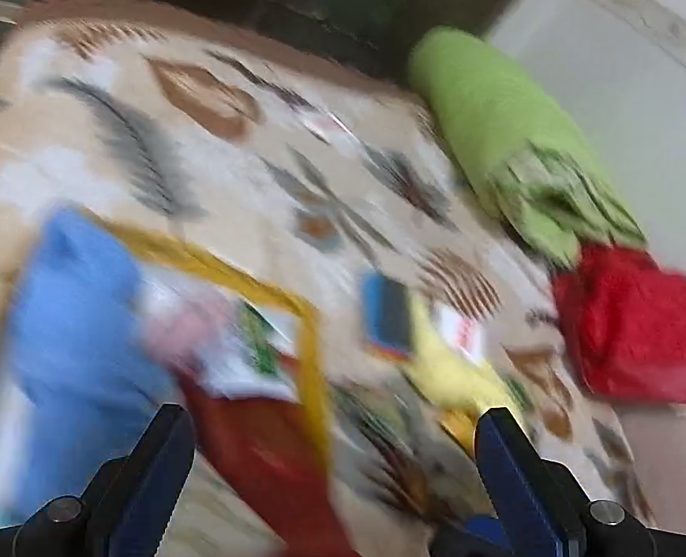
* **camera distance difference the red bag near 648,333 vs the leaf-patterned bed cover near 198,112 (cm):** 8.8
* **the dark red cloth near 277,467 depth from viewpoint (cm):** 21.8
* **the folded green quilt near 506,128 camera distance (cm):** 61.6
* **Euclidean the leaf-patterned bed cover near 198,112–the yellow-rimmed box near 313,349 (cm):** 28.1
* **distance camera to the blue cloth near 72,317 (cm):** 17.2
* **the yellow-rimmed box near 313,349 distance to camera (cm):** 30.9
